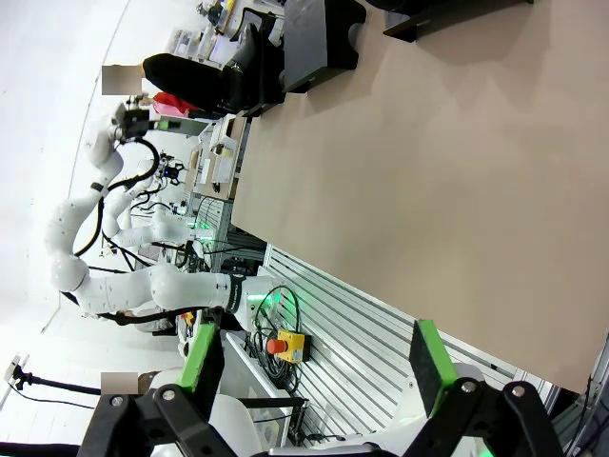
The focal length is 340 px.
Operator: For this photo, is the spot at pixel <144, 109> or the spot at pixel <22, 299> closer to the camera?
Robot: spot at pixel <144, 109>
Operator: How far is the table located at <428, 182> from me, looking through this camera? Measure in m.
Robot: 0.413
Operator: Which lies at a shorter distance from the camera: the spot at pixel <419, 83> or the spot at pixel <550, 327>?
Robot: spot at pixel <550, 327>
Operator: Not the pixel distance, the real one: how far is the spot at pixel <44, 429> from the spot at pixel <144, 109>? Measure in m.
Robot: 3.005
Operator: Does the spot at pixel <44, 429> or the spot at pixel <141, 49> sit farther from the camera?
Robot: spot at pixel <141, 49>
